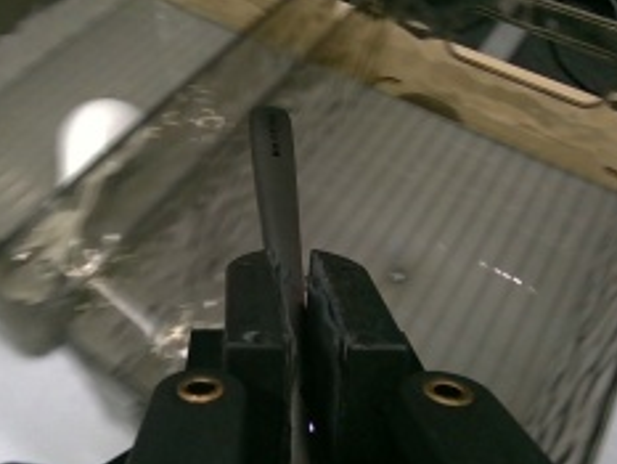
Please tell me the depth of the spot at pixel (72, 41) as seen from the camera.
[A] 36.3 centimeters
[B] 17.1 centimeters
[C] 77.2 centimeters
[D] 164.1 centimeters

[A] 36.3 centimeters

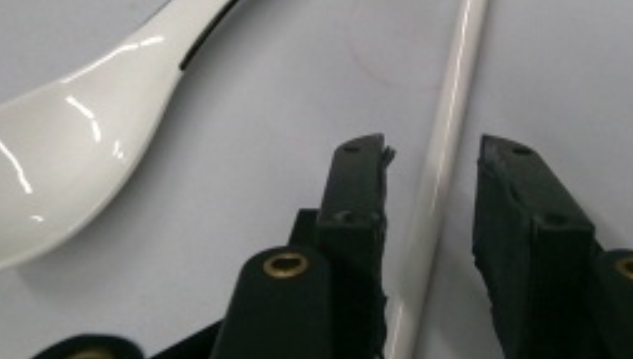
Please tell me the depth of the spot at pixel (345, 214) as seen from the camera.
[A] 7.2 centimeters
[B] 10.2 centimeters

[A] 7.2 centimeters

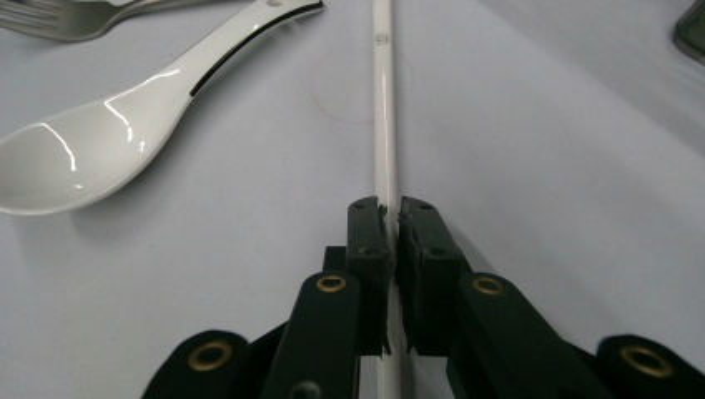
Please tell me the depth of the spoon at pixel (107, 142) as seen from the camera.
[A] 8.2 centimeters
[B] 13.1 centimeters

[B] 13.1 centimeters

